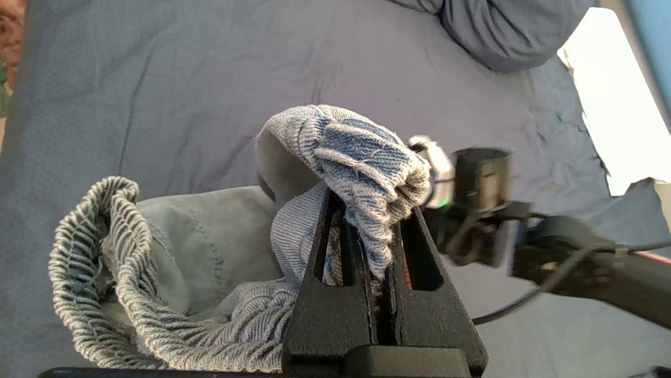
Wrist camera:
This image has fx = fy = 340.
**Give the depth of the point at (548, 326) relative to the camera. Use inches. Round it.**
28

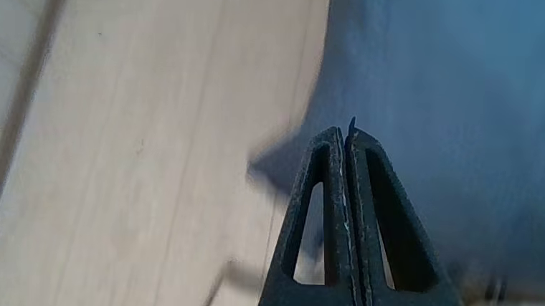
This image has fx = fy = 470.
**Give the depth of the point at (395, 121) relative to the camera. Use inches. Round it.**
16

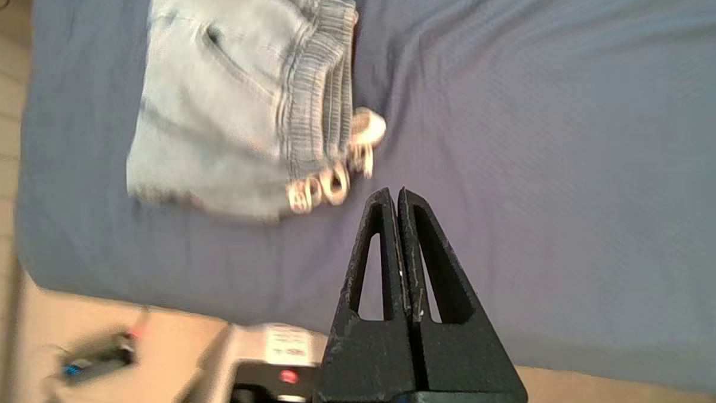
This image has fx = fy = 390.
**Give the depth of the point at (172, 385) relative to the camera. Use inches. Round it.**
48

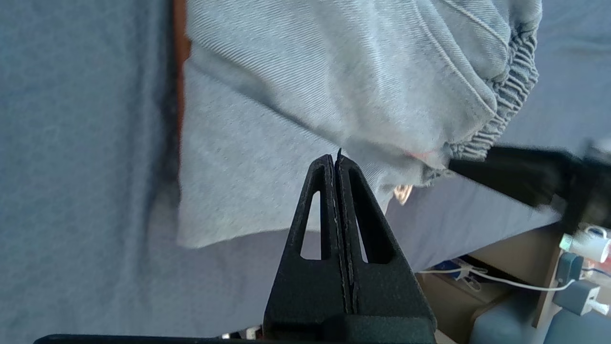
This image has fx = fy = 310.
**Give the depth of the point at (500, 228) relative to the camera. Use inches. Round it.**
21

